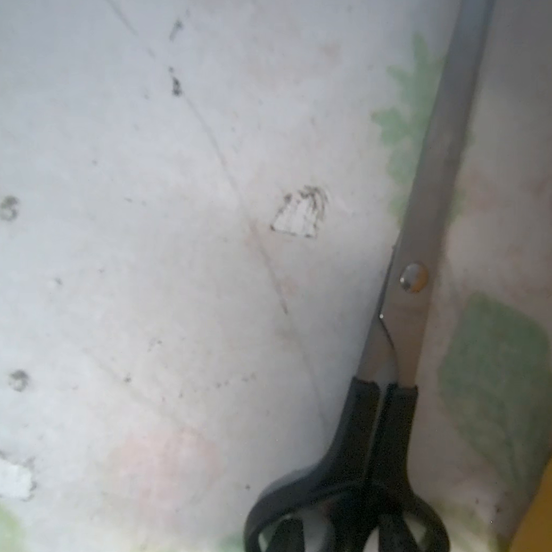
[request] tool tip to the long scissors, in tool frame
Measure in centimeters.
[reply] right: 0.6 centimeters, up: 1.4 centimeters and forward: 0.1 centimeters
